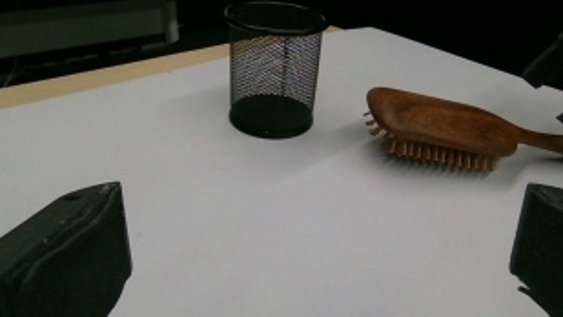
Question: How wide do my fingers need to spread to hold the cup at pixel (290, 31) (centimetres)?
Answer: 7.6 cm

